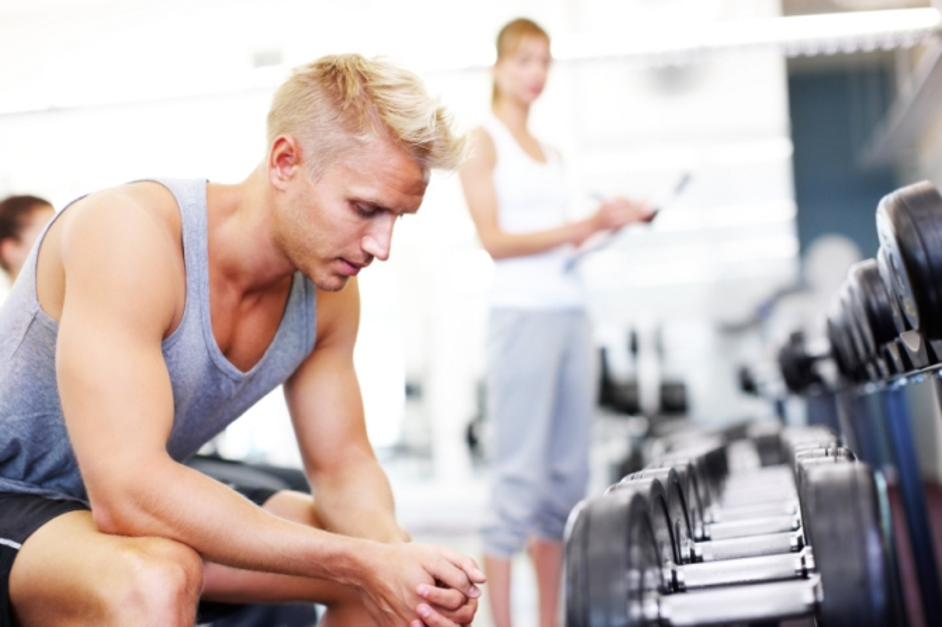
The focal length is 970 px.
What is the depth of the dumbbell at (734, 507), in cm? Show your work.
Edges: (623, 480), (853, 457)
Actual span ~ 31.1 cm
Span in pixels = sqrt((853 - 623)**2 + (480 - 457)**2) = 231 px
Depth = focal length * actual span / span in pixels = 970 * 31.1 / 231 = 130.6 cm
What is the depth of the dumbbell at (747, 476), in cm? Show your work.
Edges: (661, 463), (857, 474)
Actual span ~ 35.7 cm
Span in pixels = sqrt((857 - 661)**2 + (474 - 463)**2) = 196 px
Depth = focal length * actual span / span in pixels = 970 * 35.7 / 196 = 176.7 cm
